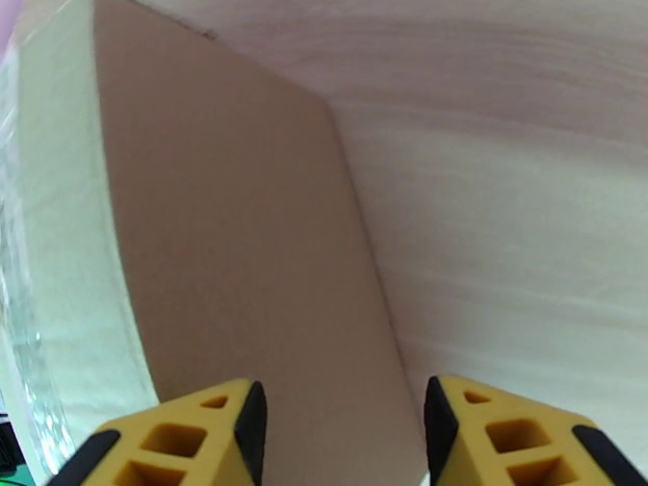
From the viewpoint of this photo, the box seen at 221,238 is 5 in away.
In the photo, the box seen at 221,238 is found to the left of the gripper.
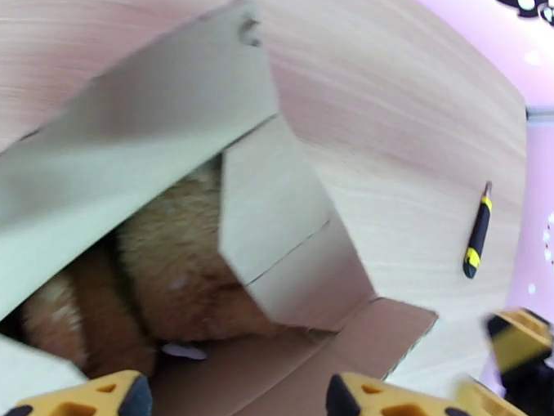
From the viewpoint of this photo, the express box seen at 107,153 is 5 in away.
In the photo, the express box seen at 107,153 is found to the left of the gripper.
